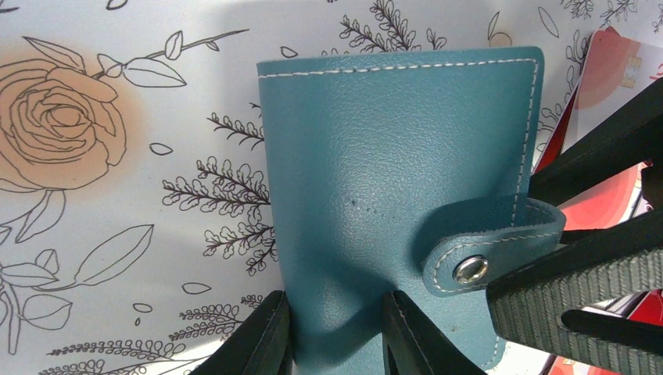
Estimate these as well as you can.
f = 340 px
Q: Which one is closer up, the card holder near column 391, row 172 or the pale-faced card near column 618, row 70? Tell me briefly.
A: The card holder is closer to the camera.
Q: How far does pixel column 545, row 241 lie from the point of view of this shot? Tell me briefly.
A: Roughly 3.5 inches from the viewpoint.
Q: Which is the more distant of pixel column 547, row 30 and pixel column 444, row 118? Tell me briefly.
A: It's pixel column 547, row 30.
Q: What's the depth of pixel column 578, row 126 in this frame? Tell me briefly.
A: Roughly 5.0 inches.
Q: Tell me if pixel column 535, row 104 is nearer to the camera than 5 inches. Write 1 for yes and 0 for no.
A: 1
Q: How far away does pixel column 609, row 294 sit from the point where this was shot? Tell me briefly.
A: It's 2.8 inches away.
